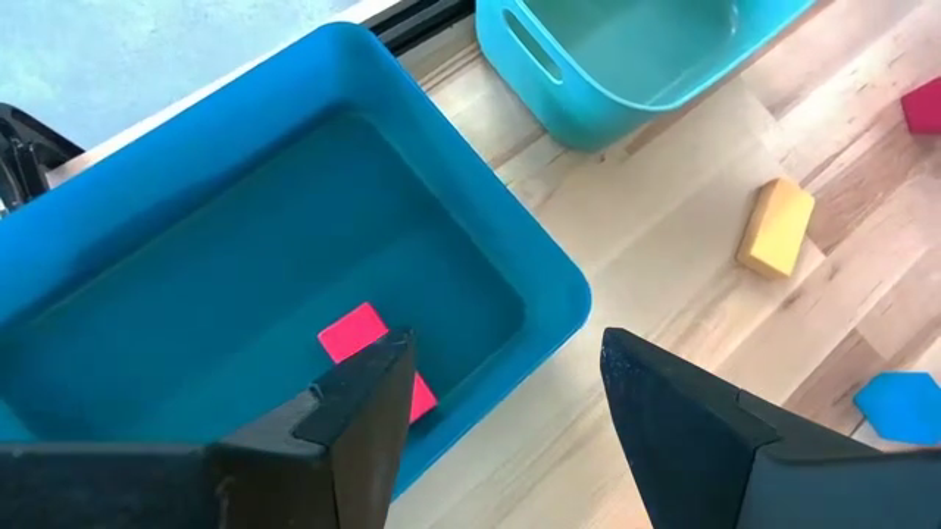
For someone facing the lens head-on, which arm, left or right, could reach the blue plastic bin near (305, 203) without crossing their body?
Right

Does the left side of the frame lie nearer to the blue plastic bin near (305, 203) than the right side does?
Yes

